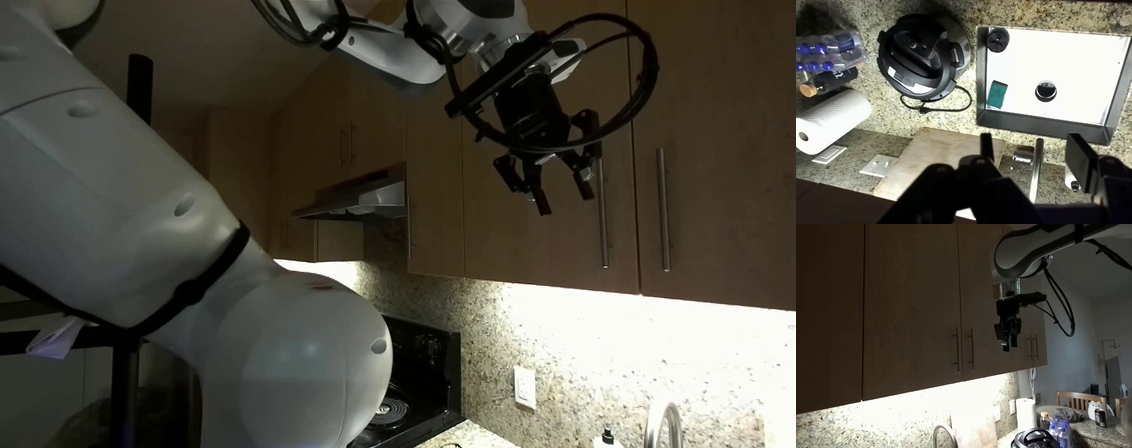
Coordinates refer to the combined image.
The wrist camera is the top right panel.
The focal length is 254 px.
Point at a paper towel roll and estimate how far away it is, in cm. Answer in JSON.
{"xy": [829, 119], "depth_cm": 95.4}
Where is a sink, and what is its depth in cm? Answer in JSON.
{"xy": [1122, 86], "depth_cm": 93.2}
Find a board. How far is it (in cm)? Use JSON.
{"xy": [945, 145], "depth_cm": 103.9}
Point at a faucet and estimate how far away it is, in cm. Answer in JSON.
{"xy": [1037, 166], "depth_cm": 72.3}
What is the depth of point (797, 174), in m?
0.930
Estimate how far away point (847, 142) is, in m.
1.116
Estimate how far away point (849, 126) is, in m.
1.036
